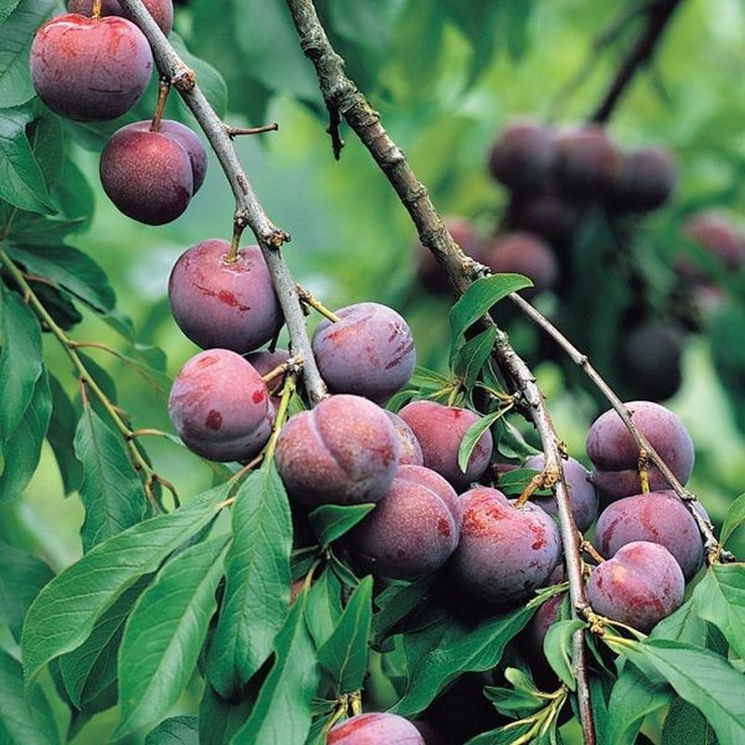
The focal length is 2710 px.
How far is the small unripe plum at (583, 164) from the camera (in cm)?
216.4
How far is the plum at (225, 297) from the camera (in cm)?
105.7
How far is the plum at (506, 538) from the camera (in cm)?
104.3
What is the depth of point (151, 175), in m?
1.080
